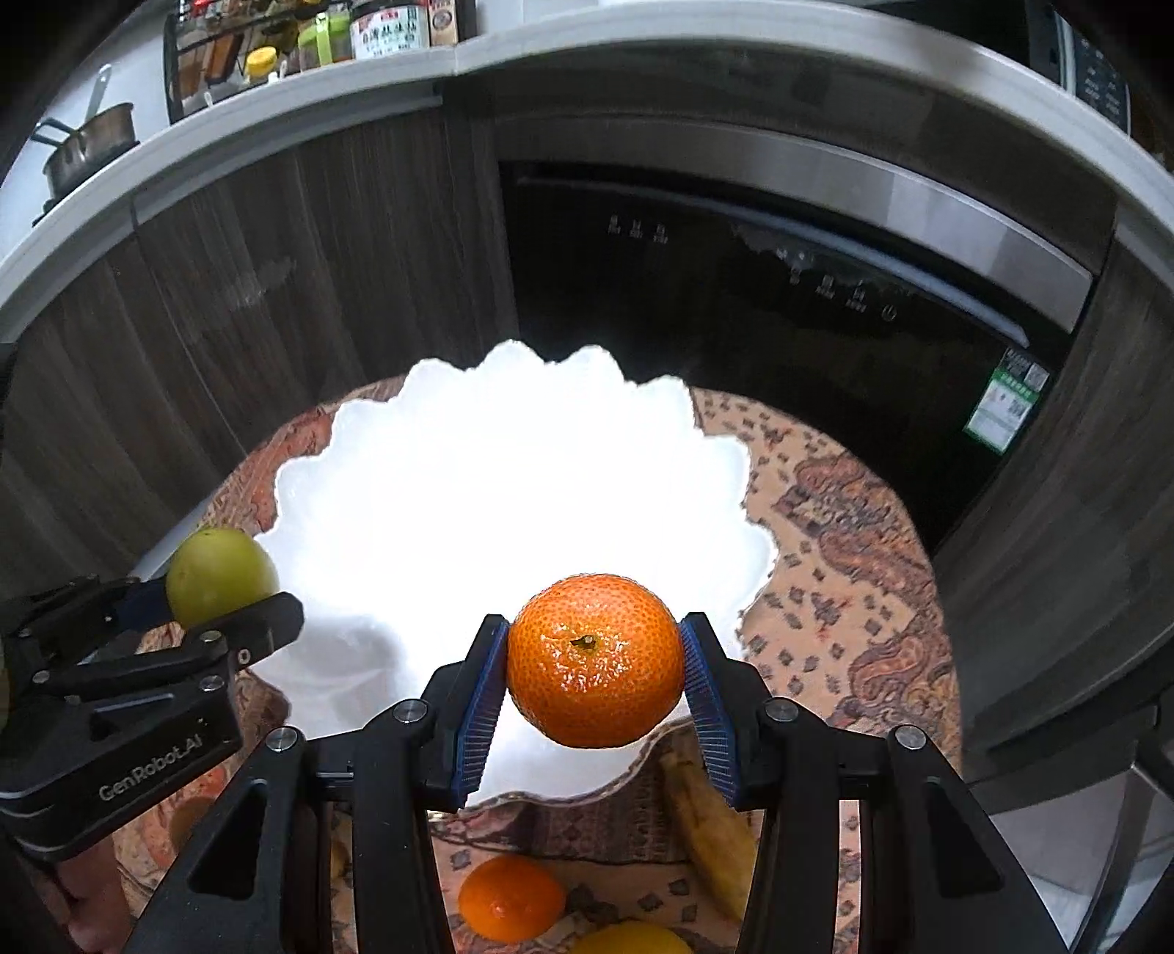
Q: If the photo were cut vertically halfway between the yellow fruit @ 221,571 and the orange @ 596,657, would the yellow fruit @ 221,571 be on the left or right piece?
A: left
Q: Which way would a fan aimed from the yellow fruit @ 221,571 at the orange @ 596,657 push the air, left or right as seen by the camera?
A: right
